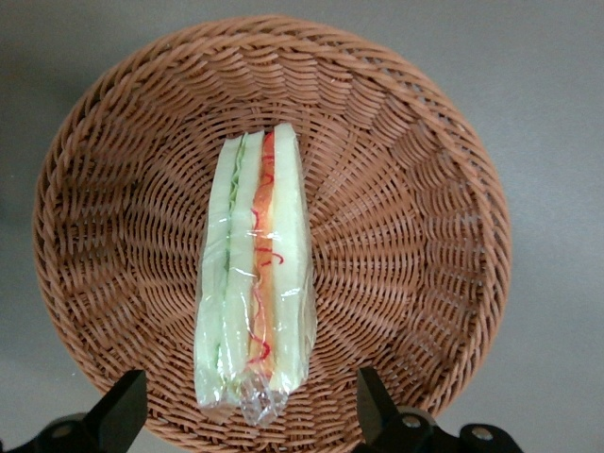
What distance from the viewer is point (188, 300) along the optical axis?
0.911 feet

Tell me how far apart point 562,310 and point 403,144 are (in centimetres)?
18.2

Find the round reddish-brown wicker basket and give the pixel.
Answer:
(406, 189)

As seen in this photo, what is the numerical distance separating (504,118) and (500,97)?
1.4 centimetres

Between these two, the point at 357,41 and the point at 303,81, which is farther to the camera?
the point at 303,81

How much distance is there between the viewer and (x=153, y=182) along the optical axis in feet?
0.845

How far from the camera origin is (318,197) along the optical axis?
0.813 ft

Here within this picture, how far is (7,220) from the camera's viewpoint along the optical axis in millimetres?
280

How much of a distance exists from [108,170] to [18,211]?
0.336 feet

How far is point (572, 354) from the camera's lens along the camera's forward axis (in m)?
0.283

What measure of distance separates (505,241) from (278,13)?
0.197m

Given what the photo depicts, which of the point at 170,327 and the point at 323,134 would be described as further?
the point at 170,327

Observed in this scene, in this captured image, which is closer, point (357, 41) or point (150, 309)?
point (357, 41)

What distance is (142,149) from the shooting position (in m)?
0.244

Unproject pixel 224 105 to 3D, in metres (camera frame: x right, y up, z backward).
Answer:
(-0.052, 0.082, -0.238)

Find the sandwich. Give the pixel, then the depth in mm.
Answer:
(256, 274), 176 mm

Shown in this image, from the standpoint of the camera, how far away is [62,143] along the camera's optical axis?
210 millimetres

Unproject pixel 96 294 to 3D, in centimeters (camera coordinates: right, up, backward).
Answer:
(-14.8, -4.5, -25.9)

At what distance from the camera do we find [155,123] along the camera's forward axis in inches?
9.24
